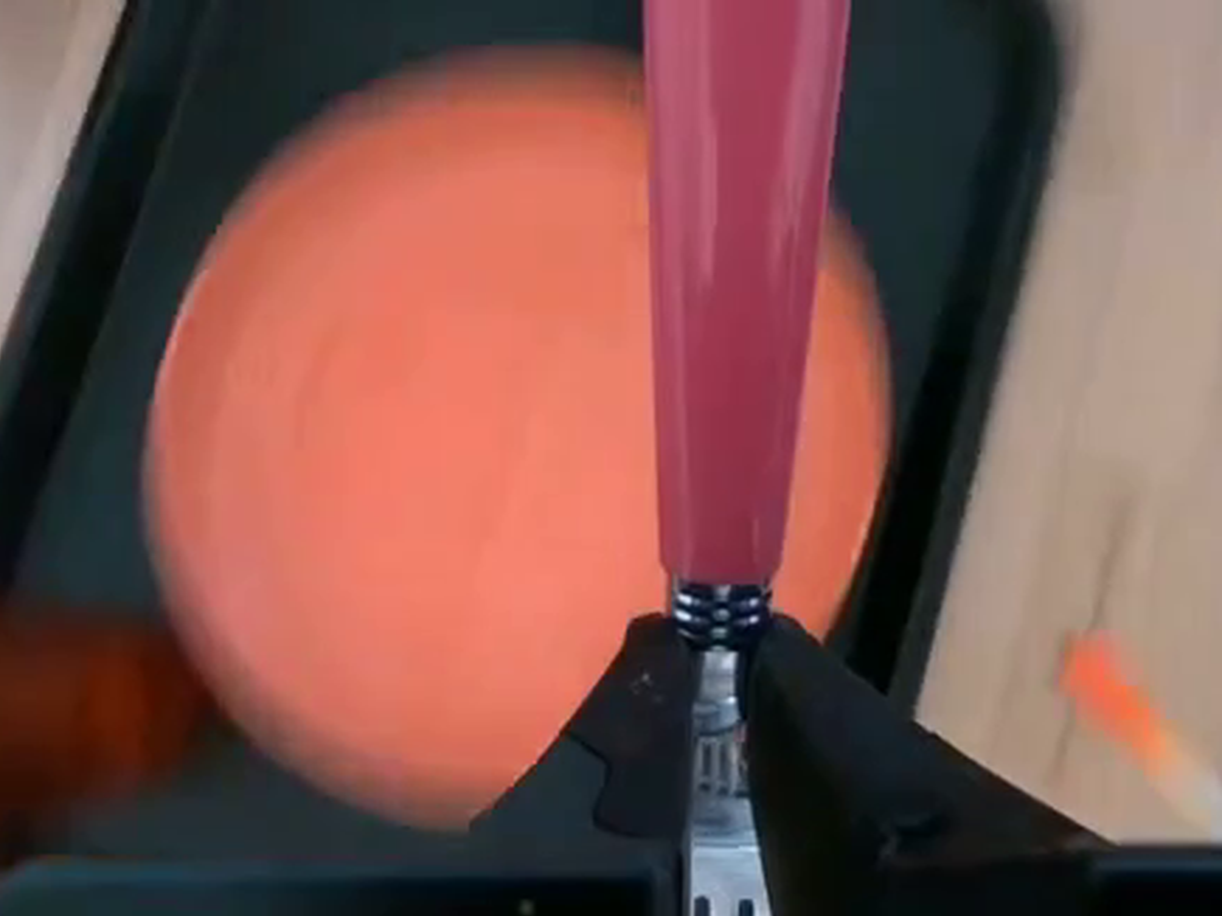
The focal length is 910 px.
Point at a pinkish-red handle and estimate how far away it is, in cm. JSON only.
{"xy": [743, 54], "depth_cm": 7.2}
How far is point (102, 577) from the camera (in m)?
0.345
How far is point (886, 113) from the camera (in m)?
0.345
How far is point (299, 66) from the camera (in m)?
0.372
